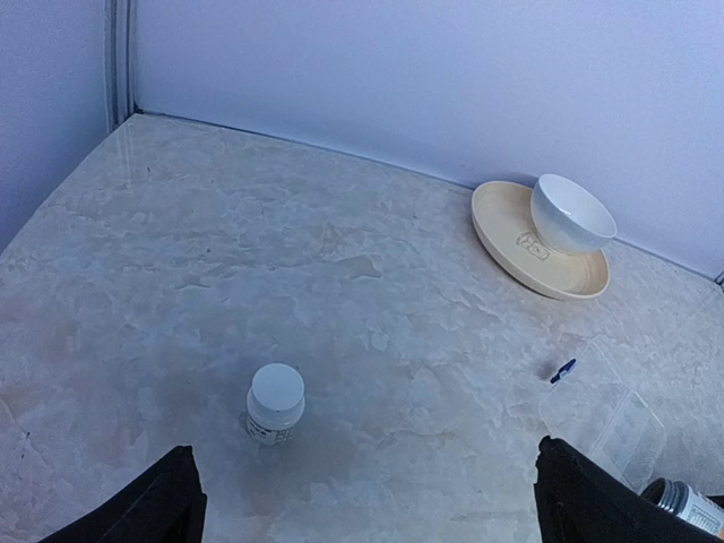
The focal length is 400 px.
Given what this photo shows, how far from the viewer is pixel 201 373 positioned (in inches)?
10.01

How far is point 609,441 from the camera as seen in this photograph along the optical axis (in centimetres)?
29.6

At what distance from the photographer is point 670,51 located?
0.366 meters

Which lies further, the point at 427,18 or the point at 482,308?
the point at 427,18

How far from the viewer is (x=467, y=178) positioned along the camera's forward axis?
1.781 ft

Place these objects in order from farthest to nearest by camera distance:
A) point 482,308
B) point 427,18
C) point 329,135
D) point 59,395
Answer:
point 329,135 → point 427,18 → point 482,308 → point 59,395

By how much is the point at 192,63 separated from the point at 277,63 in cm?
11.8

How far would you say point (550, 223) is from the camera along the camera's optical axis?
426 mm

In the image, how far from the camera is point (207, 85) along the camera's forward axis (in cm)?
46.6

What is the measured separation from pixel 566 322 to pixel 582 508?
36.2 cm

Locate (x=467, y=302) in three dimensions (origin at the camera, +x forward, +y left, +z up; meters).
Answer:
(0.370, -0.099, -0.029)

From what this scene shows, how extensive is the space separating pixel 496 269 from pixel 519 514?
0.254 metres

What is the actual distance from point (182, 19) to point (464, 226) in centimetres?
43.8

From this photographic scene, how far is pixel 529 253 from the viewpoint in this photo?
447mm

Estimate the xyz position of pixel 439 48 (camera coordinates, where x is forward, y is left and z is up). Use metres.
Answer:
(0.420, -0.091, 0.266)

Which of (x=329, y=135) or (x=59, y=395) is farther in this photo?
(x=329, y=135)

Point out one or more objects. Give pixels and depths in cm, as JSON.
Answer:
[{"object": "box", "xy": [606, 416], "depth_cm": 31.4}]

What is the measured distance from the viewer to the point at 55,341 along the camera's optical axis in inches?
9.05
